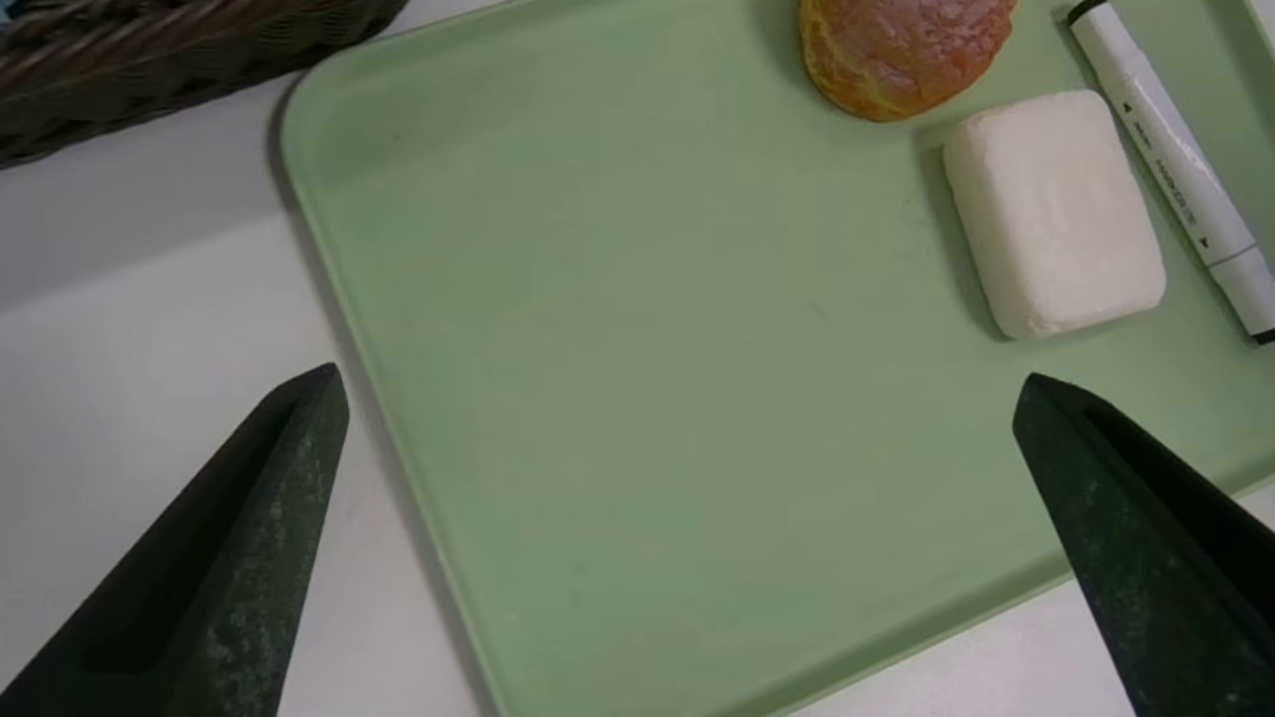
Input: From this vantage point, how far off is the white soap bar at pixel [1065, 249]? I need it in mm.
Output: about 319 mm
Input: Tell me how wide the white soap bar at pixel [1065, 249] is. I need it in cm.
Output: about 6.4 cm
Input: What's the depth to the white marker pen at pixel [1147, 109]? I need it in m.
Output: about 0.347 m
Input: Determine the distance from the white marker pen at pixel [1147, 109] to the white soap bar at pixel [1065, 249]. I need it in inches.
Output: about 3.2 in
